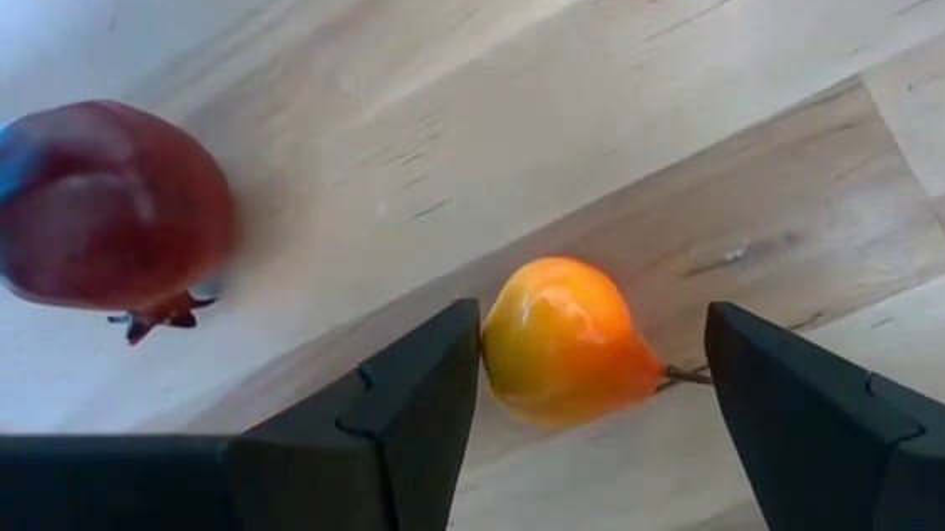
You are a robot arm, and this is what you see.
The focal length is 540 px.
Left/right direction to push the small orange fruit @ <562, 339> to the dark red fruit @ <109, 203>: left.
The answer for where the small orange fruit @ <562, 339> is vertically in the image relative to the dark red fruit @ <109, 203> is down.
